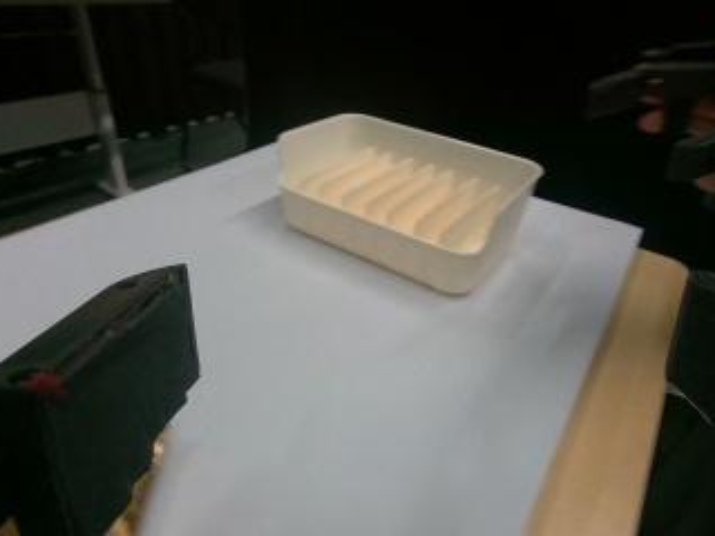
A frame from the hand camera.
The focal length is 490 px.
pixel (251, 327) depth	38cm
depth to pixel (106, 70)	212cm
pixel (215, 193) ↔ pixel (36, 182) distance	178cm
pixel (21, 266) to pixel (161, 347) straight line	44cm
